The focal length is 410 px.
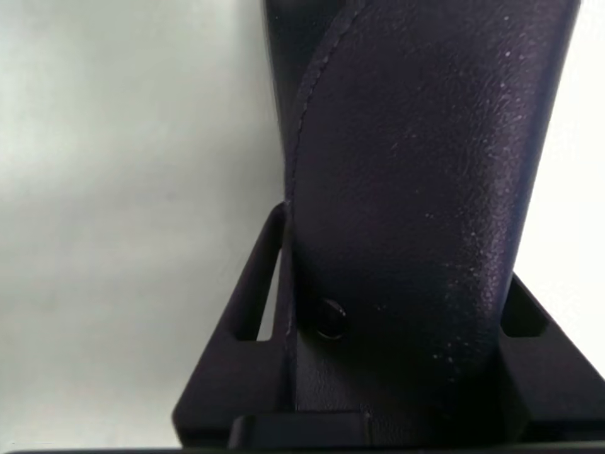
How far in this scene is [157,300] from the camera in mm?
136

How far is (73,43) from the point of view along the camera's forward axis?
12.1 cm

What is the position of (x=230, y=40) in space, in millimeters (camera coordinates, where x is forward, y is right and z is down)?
(119, -21, -54)

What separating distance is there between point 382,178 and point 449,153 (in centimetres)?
1.5

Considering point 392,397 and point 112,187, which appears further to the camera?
point 112,187

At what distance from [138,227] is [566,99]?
0.140m

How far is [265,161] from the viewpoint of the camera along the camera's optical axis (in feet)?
0.413

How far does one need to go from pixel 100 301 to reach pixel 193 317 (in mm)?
30

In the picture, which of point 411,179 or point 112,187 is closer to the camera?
point 411,179

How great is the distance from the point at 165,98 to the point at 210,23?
25 mm

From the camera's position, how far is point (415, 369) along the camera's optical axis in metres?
0.091

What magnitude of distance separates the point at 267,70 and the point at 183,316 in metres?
0.082

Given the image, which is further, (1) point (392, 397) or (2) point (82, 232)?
(2) point (82, 232)

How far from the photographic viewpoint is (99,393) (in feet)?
0.468

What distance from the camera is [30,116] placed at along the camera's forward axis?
0.125 m

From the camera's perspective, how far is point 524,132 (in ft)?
0.259

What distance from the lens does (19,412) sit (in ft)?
0.474

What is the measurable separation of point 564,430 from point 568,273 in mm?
79

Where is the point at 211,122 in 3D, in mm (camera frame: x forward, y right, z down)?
(124, -27, -31)

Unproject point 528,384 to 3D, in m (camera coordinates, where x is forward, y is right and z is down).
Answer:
(0.075, 0.044, 0.031)

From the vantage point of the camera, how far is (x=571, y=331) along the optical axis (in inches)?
5.28
